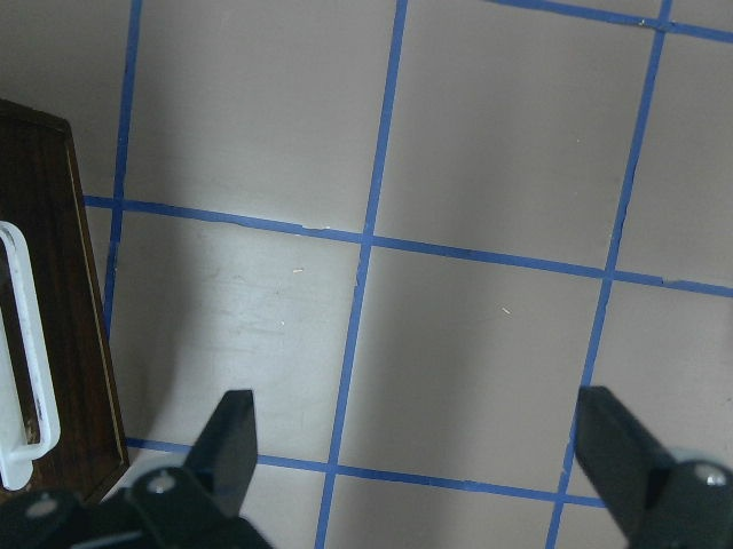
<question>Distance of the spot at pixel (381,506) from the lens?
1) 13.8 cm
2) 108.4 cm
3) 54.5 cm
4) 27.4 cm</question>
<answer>3)</answer>
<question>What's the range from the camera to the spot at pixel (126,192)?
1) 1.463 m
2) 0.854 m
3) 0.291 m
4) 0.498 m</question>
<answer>4)</answer>
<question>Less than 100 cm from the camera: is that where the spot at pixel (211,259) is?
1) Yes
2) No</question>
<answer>1)</answer>
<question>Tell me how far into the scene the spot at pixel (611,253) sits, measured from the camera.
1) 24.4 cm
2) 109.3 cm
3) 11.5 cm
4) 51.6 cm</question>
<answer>4)</answer>
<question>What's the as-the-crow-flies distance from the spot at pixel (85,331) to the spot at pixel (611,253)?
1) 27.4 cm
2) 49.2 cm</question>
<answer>2)</answer>
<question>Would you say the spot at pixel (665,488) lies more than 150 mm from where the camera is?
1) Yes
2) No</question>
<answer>2)</answer>
